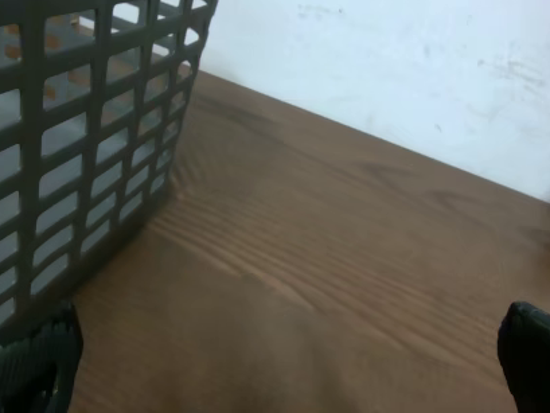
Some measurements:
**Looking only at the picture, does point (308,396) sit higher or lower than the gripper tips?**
lower

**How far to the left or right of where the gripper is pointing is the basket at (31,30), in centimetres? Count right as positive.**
-8.3

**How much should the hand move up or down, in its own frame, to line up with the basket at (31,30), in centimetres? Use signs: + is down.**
-5.1

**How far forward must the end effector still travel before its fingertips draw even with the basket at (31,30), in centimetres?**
7.7

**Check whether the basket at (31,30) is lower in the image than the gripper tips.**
no

